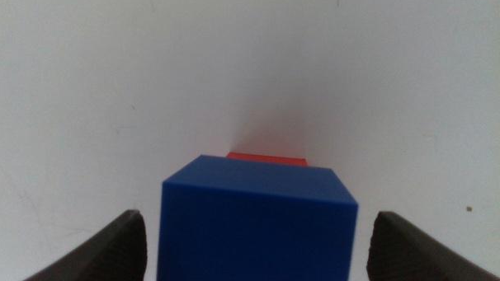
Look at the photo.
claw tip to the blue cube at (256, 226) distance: 2.0 cm.
